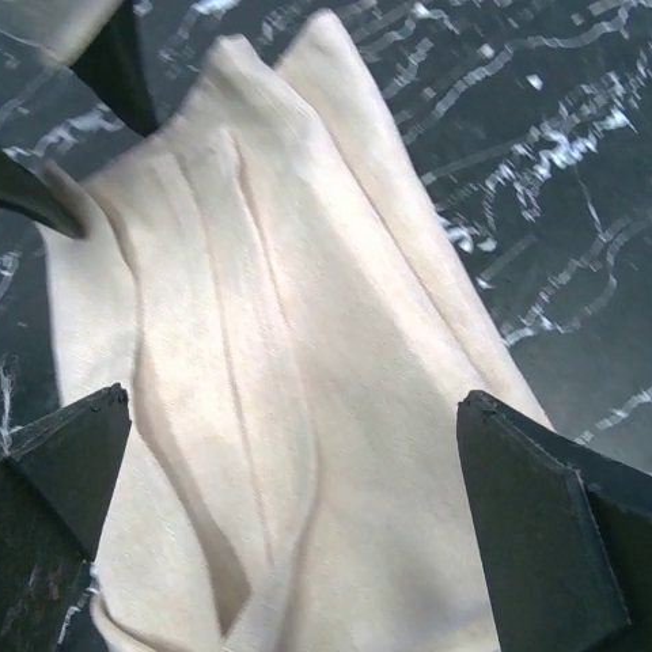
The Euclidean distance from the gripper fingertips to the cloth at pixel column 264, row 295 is 9.9 centimetres.
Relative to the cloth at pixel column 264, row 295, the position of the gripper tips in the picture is lower.
